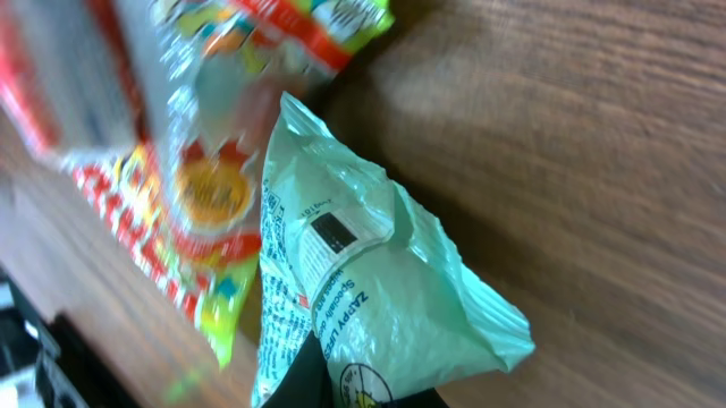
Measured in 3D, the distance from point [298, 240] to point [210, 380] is 17.6 cm.
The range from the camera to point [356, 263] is 7.3 cm.
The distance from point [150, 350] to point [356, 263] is 25.0 cm.
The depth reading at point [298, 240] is 8.3 cm.
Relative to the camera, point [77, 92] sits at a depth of 10.2 cm.
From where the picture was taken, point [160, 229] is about 13.6 cm away.
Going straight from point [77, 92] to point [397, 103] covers 8.9 cm.
